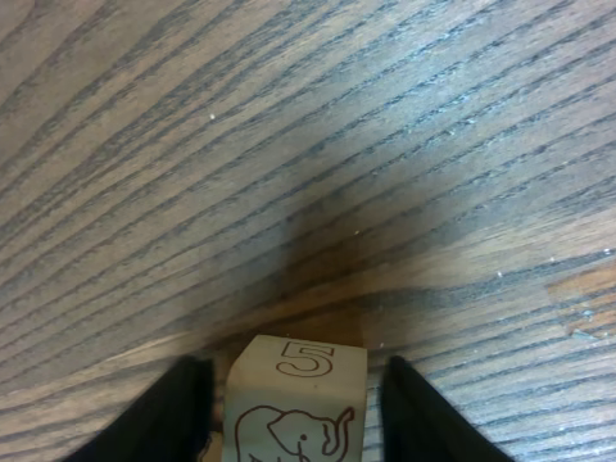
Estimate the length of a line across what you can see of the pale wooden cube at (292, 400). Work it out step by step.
Physical span ≈ 3.0 cm
Opposite edges: (225, 397), (365, 404)
Span in the image = √((365 - 225)² + (404 - 397)²) = 140 px
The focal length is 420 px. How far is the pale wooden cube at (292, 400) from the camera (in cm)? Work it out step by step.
Distance from the camera = focal length × physical span / span in the image = 420 × 3.0 / 140 = 9.0 cm
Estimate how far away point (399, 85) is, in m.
0.105
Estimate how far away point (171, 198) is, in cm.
12.1
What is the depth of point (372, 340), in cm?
11.2
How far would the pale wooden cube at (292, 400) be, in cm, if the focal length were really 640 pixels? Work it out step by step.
Distance from the camera = focal length × physical span / span in the image = 640 × 3.0 / 140 = 13.7 cm
